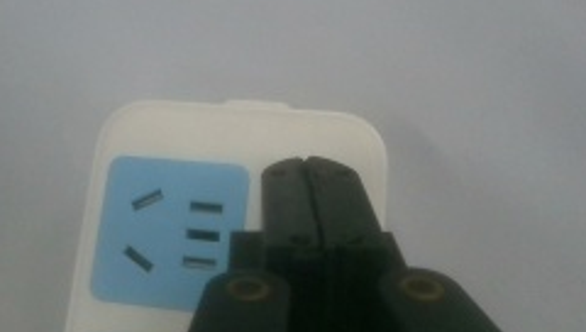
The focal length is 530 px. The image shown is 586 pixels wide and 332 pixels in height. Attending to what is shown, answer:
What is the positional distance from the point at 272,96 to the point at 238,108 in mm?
32

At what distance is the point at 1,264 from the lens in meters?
0.154

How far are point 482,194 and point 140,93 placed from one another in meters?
0.106

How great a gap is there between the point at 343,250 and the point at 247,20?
0.343ft

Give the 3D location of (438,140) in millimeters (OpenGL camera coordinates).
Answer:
(42, 7, -157)

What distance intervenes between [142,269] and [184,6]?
88 millimetres

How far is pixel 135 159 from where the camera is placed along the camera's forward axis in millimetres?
128

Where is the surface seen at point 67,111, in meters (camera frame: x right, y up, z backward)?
(-0.071, 0.017, -0.162)

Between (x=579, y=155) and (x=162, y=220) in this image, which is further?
(x=579, y=155)

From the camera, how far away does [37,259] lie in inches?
6.04

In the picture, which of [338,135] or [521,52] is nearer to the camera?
[338,135]

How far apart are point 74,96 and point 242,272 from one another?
4.40 inches

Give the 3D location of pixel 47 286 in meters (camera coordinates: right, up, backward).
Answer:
(-0.072, -0.036, -0.152)

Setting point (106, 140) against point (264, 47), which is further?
point (264, 47)

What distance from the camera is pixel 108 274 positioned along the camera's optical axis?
0.402ft

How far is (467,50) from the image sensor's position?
16.2 cm

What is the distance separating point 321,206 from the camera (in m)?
0.091

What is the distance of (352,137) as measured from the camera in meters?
0.129

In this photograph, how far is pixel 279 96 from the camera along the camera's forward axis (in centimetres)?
16.1

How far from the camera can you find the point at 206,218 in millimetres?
124

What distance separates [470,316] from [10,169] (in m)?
0.144
